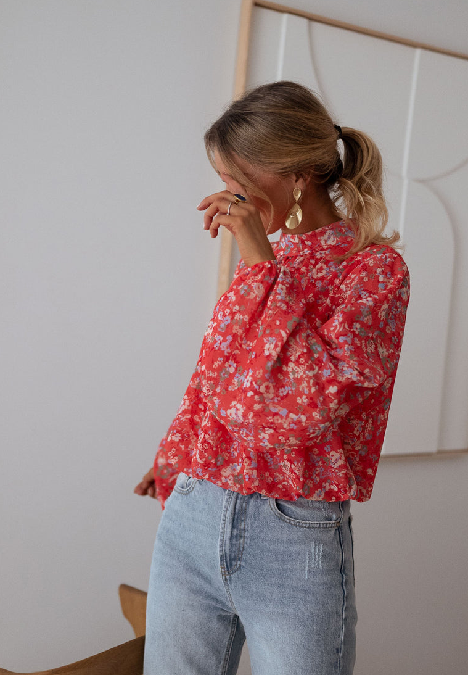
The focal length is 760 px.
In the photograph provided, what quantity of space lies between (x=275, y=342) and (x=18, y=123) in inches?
39.6

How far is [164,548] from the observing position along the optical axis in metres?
1.28

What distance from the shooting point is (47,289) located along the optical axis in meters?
1.85

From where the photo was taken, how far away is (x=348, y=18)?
2212 mm

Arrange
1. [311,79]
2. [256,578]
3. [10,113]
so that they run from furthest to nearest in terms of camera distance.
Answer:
[311,79] → [10,113] → [256,578]

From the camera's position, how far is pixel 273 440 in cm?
112

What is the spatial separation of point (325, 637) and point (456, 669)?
1.74 metres

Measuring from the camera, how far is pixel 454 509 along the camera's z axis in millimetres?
2530

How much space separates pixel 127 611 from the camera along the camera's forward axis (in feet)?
5.25

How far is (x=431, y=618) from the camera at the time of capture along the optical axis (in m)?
2.52

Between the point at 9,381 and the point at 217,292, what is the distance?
599 millimetres

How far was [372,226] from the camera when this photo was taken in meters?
1.27

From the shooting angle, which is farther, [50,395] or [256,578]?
[50,395]

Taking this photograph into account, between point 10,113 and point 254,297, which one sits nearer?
point 254,297

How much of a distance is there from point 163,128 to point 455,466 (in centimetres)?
143

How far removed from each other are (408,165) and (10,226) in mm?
1196

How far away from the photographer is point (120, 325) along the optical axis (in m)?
1.95

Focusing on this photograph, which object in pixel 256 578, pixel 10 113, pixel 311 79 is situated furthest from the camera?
pixel 311 79

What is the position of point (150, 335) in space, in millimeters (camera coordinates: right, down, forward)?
(-218, -3, 1992)

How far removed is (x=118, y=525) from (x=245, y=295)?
105 cm

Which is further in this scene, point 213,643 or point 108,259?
point 108,259

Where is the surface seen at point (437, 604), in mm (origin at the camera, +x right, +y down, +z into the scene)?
(685, 898, 2527)

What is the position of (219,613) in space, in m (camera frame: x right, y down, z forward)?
(-0.02, 0.45, 1.22)
